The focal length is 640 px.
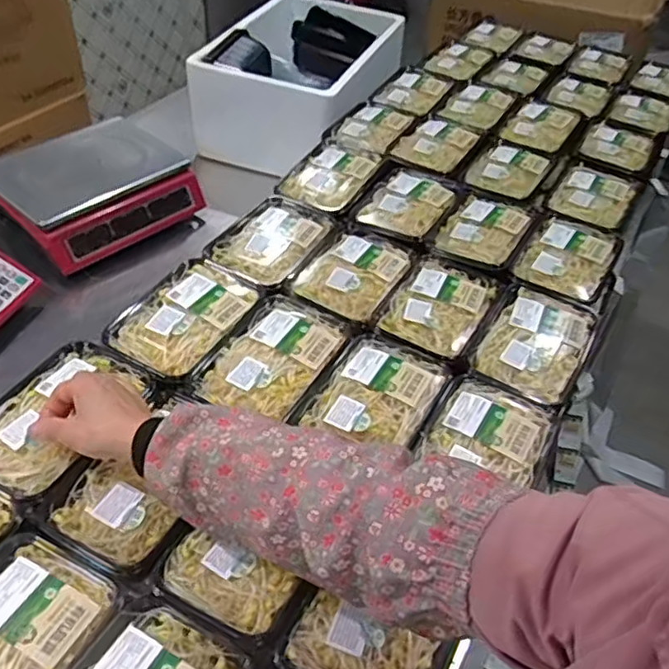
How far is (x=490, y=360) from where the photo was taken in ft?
2.414

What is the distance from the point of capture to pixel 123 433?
54.3 cm

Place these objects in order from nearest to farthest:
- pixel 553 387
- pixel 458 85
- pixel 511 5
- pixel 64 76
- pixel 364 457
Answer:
pixel 364 457 → pixel 553 387 → pixel 458 85 → pixel 511 5 → pixel 64 76

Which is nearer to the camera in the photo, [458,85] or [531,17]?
[458,85]

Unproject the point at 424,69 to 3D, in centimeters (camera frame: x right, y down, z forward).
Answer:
(18.6, -54.7, 132.8)

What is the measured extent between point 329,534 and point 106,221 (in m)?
0.854

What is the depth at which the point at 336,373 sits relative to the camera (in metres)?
0.711

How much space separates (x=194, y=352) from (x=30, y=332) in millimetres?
425

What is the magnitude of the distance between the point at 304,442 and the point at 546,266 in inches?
21.20

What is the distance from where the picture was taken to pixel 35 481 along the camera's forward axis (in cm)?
60.2

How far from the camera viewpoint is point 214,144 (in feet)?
4.525

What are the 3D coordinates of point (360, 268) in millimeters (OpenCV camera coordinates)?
(35, -87, 848)

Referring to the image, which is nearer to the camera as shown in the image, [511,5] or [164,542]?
[164,542]

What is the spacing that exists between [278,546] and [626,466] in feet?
5.465

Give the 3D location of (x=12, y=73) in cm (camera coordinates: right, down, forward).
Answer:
(-98.7, -80.2, 200.6)

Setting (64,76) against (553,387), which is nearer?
(553,387)

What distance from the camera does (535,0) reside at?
5.320ft

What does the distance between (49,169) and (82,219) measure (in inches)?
5.59

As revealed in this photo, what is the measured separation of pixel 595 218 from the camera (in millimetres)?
976

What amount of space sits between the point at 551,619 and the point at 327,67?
1.370 m

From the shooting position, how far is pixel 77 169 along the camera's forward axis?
117.2 cm

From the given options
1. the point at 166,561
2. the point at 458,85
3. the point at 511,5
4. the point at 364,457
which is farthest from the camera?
the point at 511,5

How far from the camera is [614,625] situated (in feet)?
0.839
